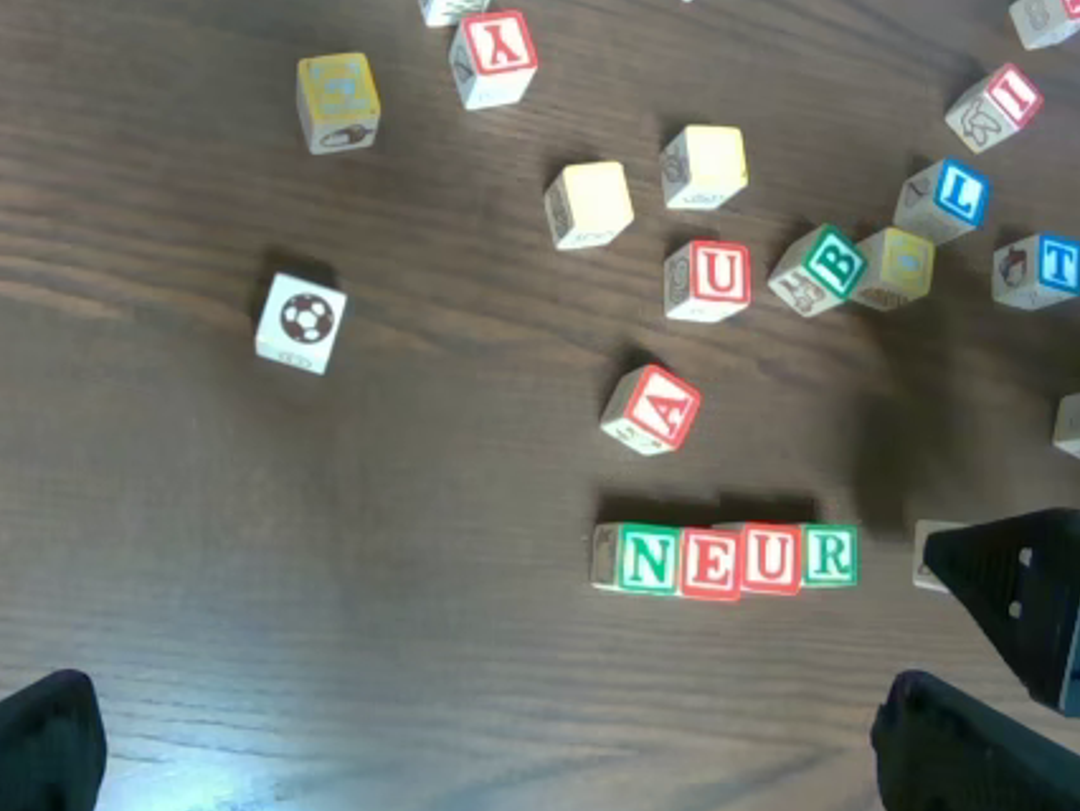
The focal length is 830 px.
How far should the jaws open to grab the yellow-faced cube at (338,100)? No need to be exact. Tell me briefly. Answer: Approximately 3cm.
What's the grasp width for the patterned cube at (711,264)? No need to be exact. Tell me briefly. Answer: I'd say 4cm.
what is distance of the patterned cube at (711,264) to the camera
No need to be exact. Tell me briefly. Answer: Close to 39cm.
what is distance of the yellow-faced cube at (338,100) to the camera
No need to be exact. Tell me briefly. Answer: Roughly 35cm from the viewpoint.
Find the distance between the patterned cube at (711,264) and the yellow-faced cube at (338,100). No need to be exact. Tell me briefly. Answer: Approximately 18cm.
